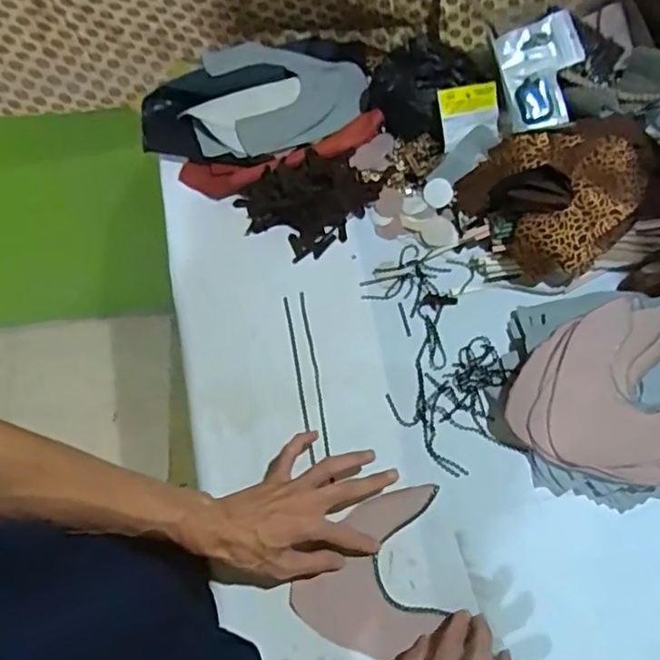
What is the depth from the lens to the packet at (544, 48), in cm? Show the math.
Edges: (498, 65), (578, 34)
Actual span across the view ≈ 10.8 cm
Span in the image = √((578 − 498)² + (65 − 34)²) = 86 px
Focal length ≈ 590 px
Distance = focal length × actual span ÷ span in the image = 590 × 10.8 ÷ 86 = 74.1 cm
